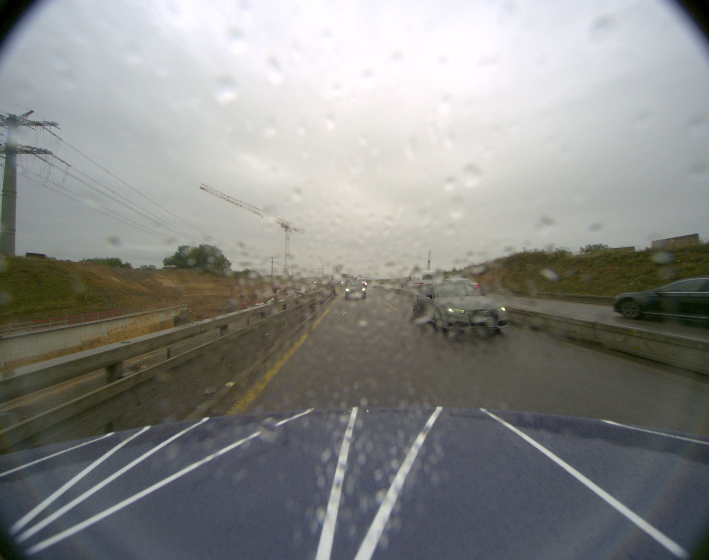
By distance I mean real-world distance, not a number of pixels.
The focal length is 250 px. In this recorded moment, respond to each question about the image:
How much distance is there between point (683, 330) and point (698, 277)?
1225 centimetres

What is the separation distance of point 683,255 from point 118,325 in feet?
210

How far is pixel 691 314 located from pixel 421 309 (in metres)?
7.22

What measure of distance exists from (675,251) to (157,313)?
6736cm

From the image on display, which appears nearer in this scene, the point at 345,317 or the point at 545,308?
the point at 345,317

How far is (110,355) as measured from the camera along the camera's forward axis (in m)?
34.9

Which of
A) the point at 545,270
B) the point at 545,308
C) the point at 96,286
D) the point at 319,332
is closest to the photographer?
the point at 319,332

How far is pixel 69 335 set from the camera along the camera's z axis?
33.0m

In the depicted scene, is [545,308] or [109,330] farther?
[109,330]

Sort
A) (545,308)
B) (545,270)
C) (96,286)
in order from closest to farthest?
(545,308), (545,270), (96,286)

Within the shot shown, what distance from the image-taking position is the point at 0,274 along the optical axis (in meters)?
34.9

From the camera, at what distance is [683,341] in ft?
19.3

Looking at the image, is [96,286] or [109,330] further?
[96,286]

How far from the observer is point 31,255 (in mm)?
45534

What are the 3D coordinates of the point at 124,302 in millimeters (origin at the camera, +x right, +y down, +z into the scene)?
(-42276, 3655, 45485)

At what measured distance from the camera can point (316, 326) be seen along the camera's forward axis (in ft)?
30.2

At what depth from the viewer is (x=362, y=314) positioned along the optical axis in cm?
1195

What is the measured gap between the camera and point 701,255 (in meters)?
14.9

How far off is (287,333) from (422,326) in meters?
4.55

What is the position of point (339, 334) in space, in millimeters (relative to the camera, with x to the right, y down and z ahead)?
(-520, 1614, 7867)

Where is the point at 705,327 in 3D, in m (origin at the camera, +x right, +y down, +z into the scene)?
(9.11, 1.15, 6.48)

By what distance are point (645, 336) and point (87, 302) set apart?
6063 centimetres

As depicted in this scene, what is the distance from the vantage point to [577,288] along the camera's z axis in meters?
18.8
